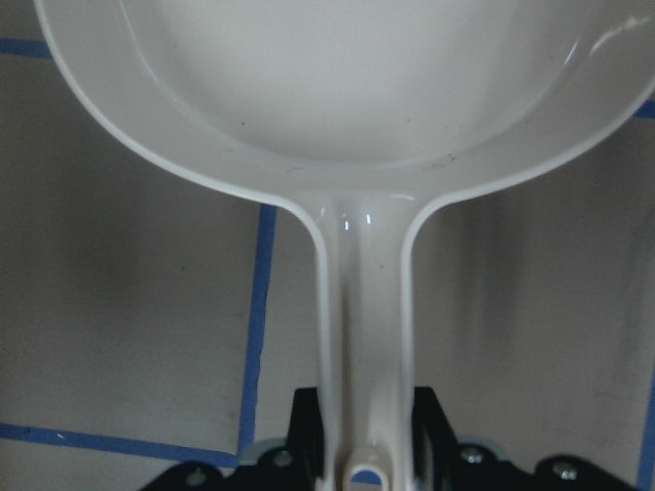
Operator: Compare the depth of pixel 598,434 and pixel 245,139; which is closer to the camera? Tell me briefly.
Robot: It looks like pixel 245,139 is nearer.
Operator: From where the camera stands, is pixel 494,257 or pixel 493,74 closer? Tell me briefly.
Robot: Pixel 493,74.
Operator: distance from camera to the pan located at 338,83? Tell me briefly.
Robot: Estimated at 204 mm.
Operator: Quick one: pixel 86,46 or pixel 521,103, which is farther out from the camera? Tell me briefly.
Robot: Pixel 521,103 lies farther out.
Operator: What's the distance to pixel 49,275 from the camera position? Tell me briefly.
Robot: Around 291 mm.
